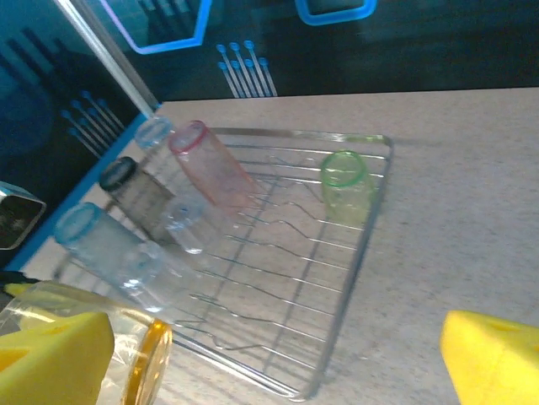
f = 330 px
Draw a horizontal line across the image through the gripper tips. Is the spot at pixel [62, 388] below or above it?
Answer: below
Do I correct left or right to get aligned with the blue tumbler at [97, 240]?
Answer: left
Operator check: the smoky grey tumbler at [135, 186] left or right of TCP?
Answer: left
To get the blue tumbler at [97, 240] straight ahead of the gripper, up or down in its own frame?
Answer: down
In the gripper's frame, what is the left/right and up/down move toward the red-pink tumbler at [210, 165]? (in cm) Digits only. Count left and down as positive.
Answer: [8.8, 8.1]
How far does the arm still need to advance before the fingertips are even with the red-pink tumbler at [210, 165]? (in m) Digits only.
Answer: 0.369
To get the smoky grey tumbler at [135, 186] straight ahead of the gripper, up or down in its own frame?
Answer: down
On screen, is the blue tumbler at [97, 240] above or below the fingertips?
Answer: above
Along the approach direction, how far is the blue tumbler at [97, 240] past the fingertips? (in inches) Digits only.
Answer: 11.2
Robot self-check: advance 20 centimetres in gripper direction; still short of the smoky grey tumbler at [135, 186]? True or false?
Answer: true
